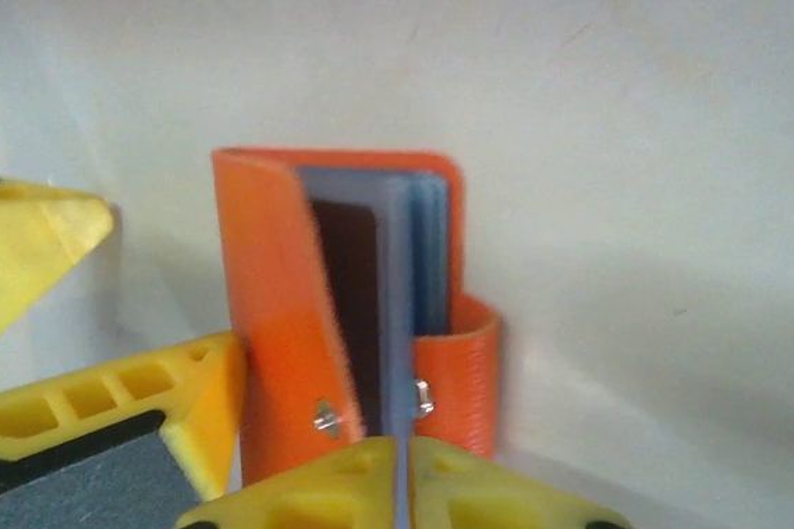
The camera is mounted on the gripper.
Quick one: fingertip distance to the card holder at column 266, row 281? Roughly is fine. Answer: 6 cm, roughly.
